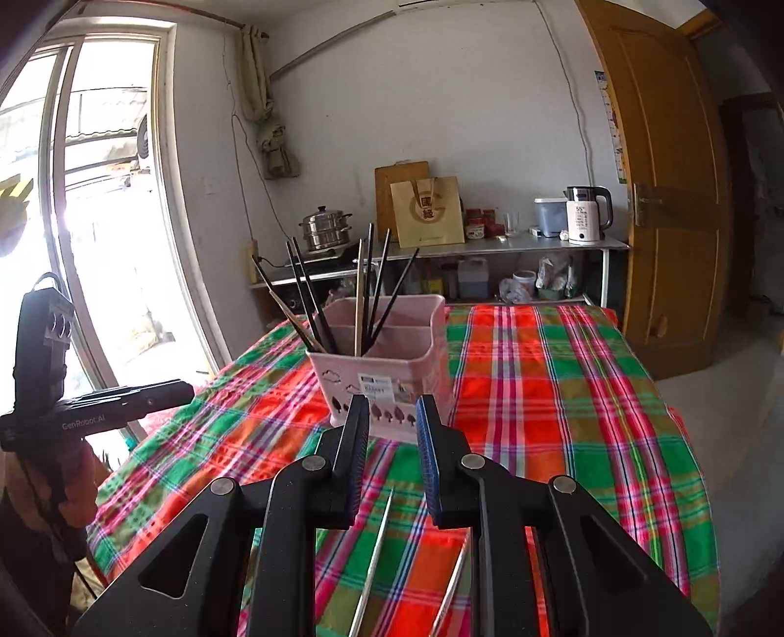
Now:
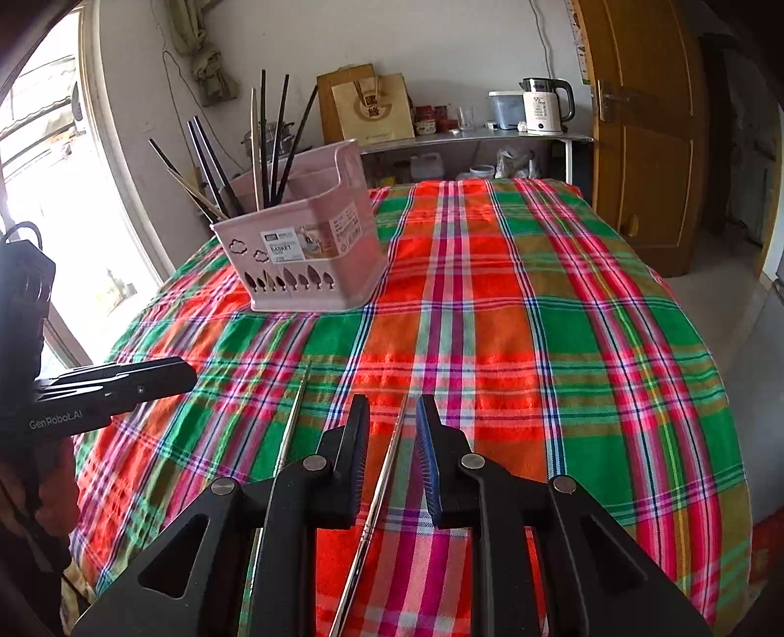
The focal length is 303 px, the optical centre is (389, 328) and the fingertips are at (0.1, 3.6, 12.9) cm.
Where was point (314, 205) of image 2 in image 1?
[413, 366]
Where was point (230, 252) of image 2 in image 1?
[321, 377]
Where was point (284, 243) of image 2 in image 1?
[379, 387]
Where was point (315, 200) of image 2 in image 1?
[415, 362]
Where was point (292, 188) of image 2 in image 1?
[386, 335]
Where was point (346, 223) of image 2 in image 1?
[433, 377]
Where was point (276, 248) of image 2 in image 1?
[370, 388]
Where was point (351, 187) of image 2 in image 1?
[438, 346]
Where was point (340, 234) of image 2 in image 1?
[428, 388]
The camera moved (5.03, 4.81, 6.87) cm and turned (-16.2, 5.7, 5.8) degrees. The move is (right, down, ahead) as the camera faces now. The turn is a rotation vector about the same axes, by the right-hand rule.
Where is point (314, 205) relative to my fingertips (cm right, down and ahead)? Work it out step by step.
In image 1: (413, 366)
Lens distortion: too large to triangulate
Estimated depth ~ 20.9 cm
Right of the camera ~ -5.7 cm
Down from the camera ~ -9.3 cm
From the fingertips = (right, down, depth) - fingertips = (-5.7, -9.3, 20.9) - (0.1, 3.6, 12.9) = (-5.8, -12.9, 8.0) cm
Is that point where the fingertips would close? no
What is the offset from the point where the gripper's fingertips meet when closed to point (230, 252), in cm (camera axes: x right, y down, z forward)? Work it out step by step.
In image 1: (321, 377)
Lens distortion: too large to triangulate
Estimated depth ~ 27.0 cm
Right of the camera ~ -16.2 cm
Down from the camera ~ -7.8 cm
From the fingertips = (right, down, depth) - fingertips = (-16.2, -7.8, 27.0) - (0.1, 3.6, 12.9) = (-16.3, -11.4, 14.1) cm
Is that point where the fingertips would close? no
